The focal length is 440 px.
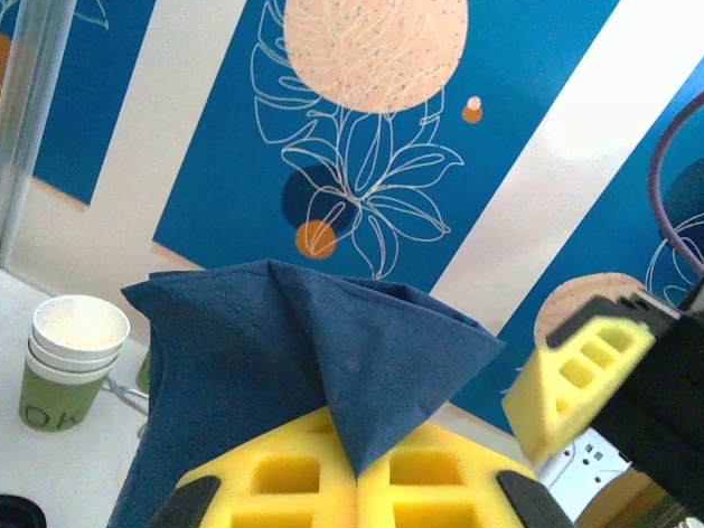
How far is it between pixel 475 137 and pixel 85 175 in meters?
0.582

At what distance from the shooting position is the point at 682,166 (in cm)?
58.2

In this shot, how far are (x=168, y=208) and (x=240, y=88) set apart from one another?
21.2cm

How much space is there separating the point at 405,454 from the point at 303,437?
0.058 ft

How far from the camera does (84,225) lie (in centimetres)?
69.6

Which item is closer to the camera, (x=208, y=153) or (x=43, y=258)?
(x=208, y=153)

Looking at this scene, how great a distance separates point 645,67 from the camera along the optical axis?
1.801 feet

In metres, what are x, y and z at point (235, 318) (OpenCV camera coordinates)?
(-0.028, 0.013, 0.107)

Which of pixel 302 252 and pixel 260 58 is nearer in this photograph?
pixel 260 58

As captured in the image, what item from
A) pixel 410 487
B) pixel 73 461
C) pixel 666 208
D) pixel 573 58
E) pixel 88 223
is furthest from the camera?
pixel 88 223

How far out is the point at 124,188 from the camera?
670 millimetres

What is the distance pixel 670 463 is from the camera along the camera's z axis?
175 millimetres

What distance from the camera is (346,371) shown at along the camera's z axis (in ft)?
0.261

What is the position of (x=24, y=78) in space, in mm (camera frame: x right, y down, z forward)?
(-458, -258, 607)

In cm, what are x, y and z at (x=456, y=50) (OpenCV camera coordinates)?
(13.5, -27.6, 56.6)

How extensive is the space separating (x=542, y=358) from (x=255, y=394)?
100 millimetres

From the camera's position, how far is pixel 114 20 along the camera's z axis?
0.595 m

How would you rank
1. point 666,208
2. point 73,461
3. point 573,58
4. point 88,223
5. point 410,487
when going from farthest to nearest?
point 88,223
point 666,208
point 573,58
point 73,461
point 410,487

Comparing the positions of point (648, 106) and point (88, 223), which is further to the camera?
point (88, 223)

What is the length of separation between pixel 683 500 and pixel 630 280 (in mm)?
539

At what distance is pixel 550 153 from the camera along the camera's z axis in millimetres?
591

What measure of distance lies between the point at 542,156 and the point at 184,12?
1.703 ft

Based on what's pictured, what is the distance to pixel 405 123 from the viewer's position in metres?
0.598
